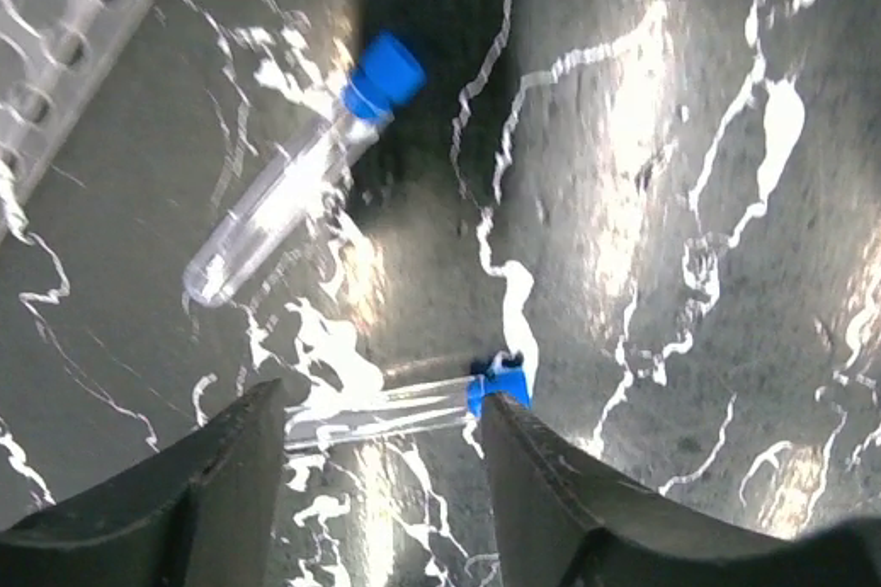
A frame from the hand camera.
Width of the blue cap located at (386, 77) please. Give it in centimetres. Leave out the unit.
1.9
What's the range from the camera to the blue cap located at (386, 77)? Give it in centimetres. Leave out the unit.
15.0
